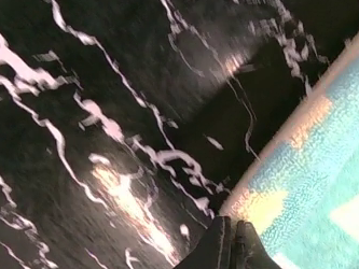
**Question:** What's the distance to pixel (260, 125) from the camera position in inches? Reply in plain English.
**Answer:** Roughly 10.2 inches.

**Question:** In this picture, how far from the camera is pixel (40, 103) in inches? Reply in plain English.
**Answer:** That's 9.9 inches.

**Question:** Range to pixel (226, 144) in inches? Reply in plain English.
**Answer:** About 10.2 inches from the camera.

